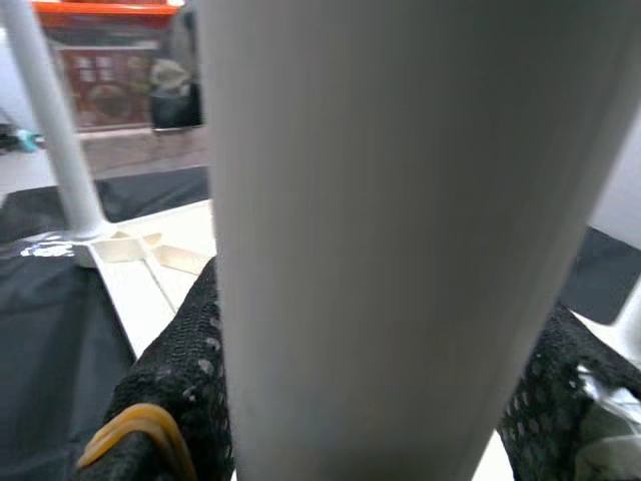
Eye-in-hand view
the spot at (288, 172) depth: 4.6 centimeters.
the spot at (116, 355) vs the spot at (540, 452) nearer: The spot at (540, 452).
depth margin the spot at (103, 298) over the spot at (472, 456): 40.5 centimeters.
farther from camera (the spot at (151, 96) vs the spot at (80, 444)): The spot at (151, 96).
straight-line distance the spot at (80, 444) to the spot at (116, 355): 9.2 centimeters.
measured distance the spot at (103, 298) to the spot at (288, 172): 49.7 centimeters.
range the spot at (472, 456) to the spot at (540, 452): 1.1 centimeters.
